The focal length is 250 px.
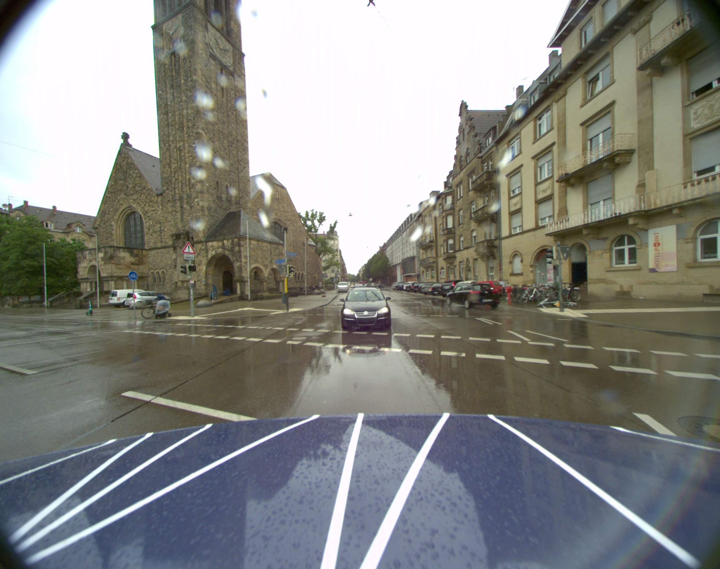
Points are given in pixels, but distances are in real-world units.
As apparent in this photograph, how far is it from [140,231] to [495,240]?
44.0 m

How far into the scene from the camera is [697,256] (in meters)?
11.5

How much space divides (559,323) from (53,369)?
15.2 metres

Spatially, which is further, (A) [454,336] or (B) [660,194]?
(B) [660,194]

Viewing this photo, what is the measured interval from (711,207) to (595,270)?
573 cm

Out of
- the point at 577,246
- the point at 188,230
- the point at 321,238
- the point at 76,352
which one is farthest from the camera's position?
the point at 321,238

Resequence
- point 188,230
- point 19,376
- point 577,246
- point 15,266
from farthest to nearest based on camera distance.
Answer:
point 15,266
point 188,230
point 577,246
point 19,376

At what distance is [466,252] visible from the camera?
3390 centimetres

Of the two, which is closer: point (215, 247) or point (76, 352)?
point (76, 352)

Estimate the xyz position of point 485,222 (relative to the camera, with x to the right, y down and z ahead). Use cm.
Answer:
(1413, -742, 2882)

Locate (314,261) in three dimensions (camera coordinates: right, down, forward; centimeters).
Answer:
(-993, -546, 5301)

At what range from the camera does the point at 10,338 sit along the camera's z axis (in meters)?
10.2

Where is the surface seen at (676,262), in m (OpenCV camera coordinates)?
(14.95, -1.15, 12.01)

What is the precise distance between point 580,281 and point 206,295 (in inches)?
1361

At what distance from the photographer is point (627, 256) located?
47.1 feet

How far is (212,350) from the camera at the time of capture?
7.03m

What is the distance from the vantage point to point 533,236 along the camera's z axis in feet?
69.8

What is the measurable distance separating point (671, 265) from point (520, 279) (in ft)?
36.0

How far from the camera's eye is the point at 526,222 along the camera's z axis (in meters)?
22.2

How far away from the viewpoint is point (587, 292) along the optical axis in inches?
669

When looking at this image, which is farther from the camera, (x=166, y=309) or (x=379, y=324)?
(x=166, y=309)

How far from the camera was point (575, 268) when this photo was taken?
17.8 meters

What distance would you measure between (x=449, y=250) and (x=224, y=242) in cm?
2998
